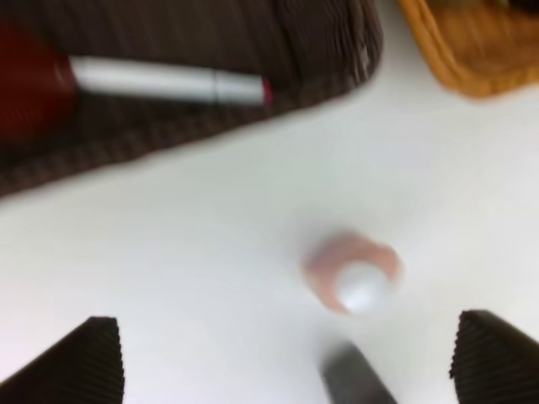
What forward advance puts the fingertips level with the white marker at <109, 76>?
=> 24.5 centimeters
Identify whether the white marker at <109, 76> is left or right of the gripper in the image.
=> left
